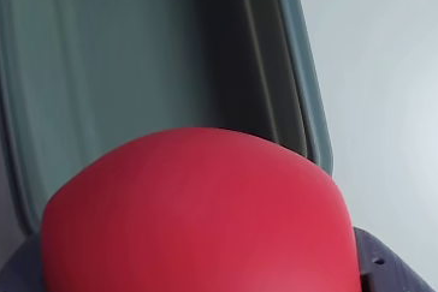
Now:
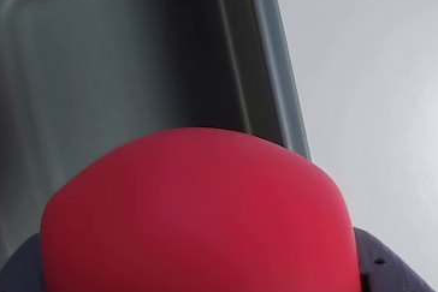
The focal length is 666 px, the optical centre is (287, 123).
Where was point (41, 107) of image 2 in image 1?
out of view
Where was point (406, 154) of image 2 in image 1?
[386, 37]
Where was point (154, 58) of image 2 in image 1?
out of view
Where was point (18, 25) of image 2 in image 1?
out of view
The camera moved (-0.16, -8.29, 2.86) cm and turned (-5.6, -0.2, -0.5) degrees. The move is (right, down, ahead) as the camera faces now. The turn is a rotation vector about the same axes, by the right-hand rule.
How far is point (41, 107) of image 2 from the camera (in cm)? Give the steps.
Same point in image 1: out of view, so can't triangulate
Depth ≈ 25.0 cm
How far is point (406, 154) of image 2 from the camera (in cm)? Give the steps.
Same point in image 1: (386, 37)
Lens distortion: small
Without the rotation = (386, 37) rotated by (5.6, 0.2, 0.5) degrees = (391, -29)
Shift in y = -29 − 154 = -183 px
Pixels from centre = -29 − 123 = -152 px
Depth = (focal length × move down − pixels from centre × move ahead) / shift = (666 × (-8.29) − (-152) × 2.86) / (-183) = (-5521.14 − (-434.72)) / (-183) = -5086.42 / (-183) = 27.8 cm
